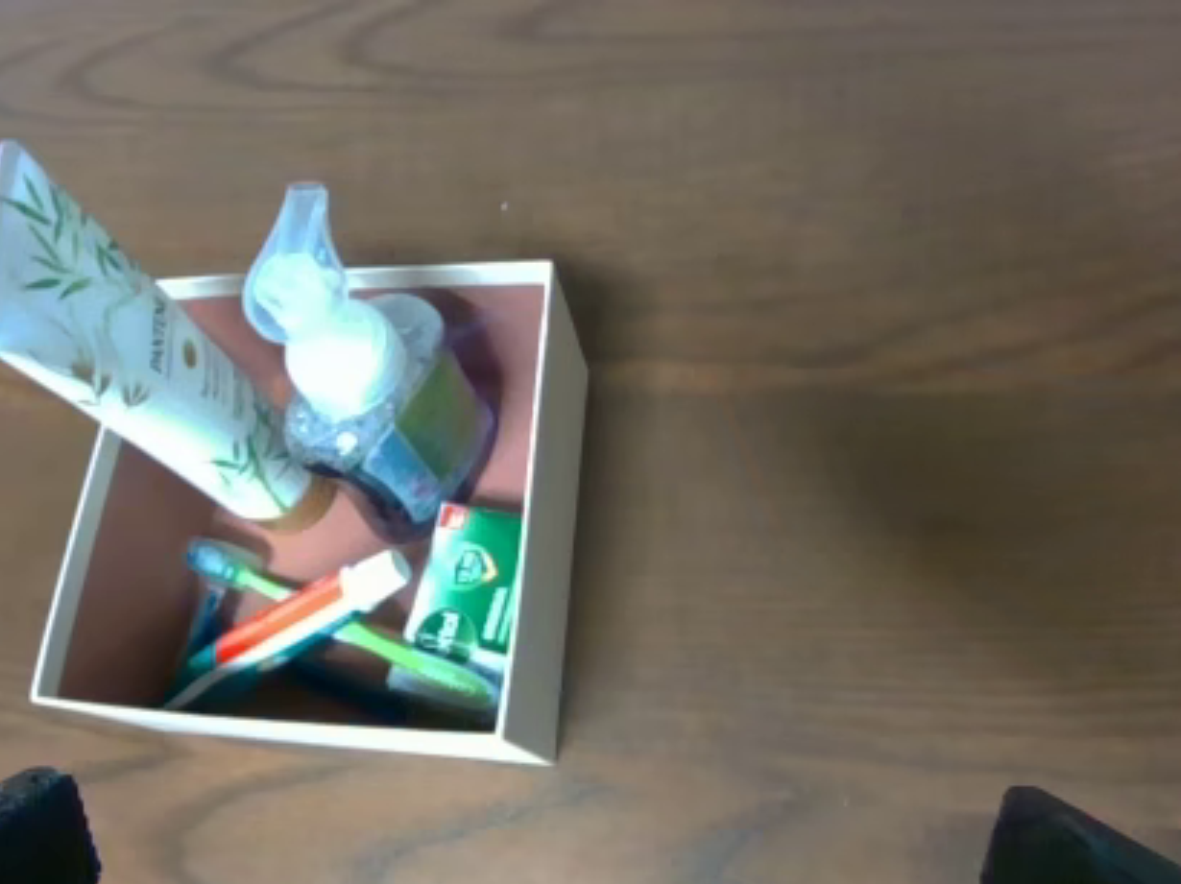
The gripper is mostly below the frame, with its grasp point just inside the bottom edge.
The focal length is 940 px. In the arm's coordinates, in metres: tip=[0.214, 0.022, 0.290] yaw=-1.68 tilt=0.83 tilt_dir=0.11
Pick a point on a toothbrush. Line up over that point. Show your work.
Toothbrush: at (223, 562)
Going straight down, the gripper lands at: (704, 877)
Error right in the picture ≈ -0.213 m
Error up in the picture ≈ 0.136 m
Picture right, in the arm's axes = (cos(yaw), sin(yaw)) = (cos(-1.68), sin(-1.68)) = (-0.109, -0.994)
Picture up, in the arm's axes = (-sin(yaw), cos(yaw)) = (0.994, -0.109)
Move = error right × picture right + error up × picture up = -0.213 × (-0.109, -0.994) + 0.136 × (0.994, -0.109) = (0.158, 0.197) m
New position = tip + move = (0.214, 0.022) + (0.158, 0.197) = (0.372, 0.219) m
Length of the move = √(0.158² + 0.197²) = 0.253 m
Lined up before moving (within 0.02 m)? 0.253 ≥ 0.02, so no
